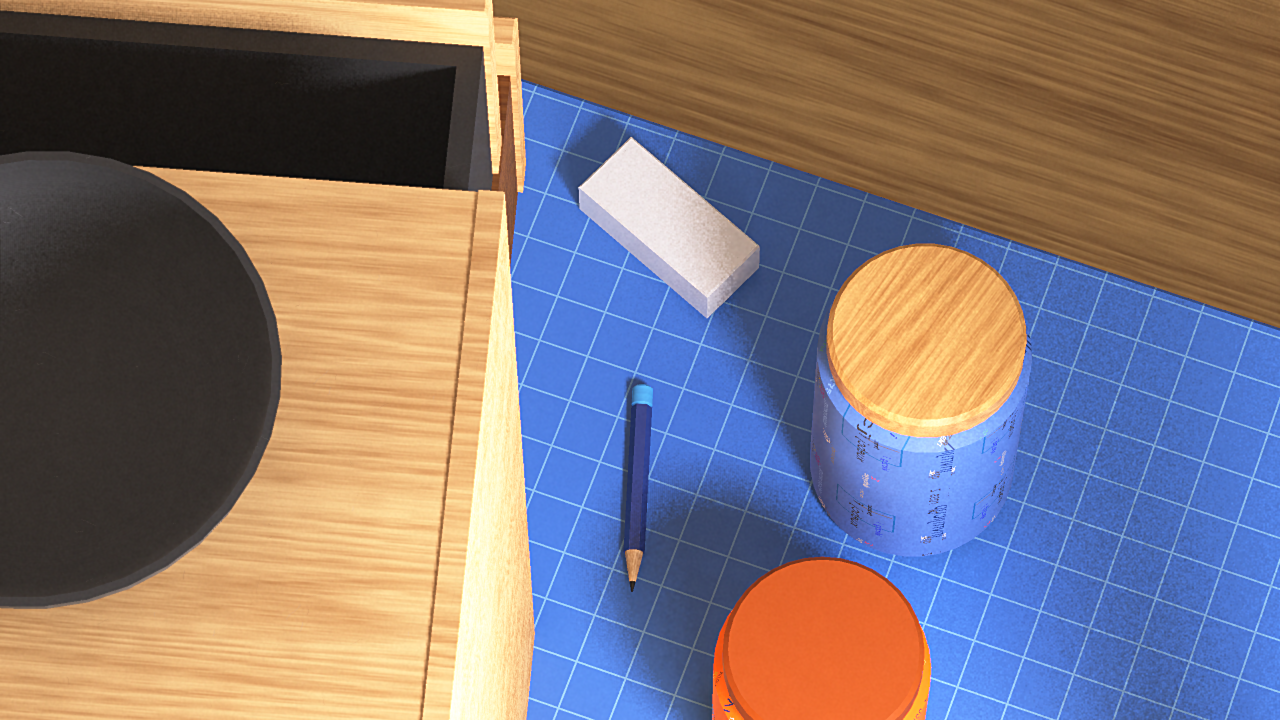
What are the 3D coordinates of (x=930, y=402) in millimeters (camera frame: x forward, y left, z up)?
(1922, -107, -16)

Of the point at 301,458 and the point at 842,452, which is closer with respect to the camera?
the point at 301,458

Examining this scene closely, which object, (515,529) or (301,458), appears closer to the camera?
(301,458)

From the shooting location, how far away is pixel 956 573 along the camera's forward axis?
80.35 inches

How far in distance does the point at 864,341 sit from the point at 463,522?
35.7cm

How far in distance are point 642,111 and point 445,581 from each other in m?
1.358

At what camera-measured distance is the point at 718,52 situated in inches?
116.35

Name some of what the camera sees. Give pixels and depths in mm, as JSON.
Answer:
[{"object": "pencil", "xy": [637, 479], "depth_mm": 2048}, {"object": "jar", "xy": [919, 399], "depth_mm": 1923}]

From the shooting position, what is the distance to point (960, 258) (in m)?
1.945

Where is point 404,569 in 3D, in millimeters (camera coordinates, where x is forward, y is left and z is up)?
(1603, 72, -64)

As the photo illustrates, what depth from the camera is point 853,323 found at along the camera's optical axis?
193.5 centimetres

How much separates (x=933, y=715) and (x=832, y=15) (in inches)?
39.47

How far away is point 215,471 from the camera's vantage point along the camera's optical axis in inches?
62.96

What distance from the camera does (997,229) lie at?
114.65 inches

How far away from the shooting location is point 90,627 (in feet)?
5.235

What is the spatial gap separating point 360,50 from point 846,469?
353 millimetres

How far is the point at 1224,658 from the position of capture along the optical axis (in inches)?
79.79

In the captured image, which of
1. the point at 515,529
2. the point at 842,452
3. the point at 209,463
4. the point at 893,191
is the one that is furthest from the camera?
the point at 893,191
